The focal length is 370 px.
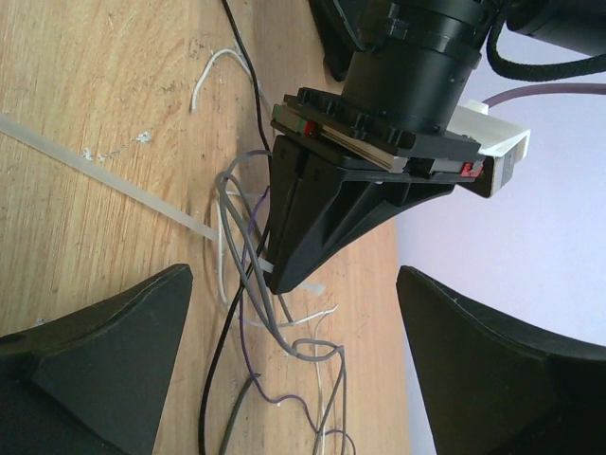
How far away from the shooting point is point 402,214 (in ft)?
2.374

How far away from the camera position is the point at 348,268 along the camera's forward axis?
406 millimetres

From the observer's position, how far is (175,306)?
13.1 cm

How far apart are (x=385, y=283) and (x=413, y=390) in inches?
9.44

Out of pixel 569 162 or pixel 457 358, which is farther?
pixel 569 162

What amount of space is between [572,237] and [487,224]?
0.421 feet

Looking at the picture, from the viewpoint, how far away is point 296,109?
0.181 m

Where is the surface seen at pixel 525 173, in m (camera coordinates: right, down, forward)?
(0.385, -0.098, 0.646)

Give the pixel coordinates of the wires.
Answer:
[248, 280]

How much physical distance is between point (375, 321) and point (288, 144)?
0.359 meters

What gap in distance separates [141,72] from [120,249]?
78 mm

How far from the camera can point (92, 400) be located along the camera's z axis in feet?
0.258

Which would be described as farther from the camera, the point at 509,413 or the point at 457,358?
the point at 457,358

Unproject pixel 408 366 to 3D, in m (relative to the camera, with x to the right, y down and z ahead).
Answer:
(0.185, 0.244, 0.663)

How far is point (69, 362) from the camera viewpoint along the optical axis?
2.77 inches

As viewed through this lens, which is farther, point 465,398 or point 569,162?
point 569,162

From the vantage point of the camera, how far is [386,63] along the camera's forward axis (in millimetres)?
165

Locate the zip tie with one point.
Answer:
(114, 178)

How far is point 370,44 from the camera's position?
6.53 inches
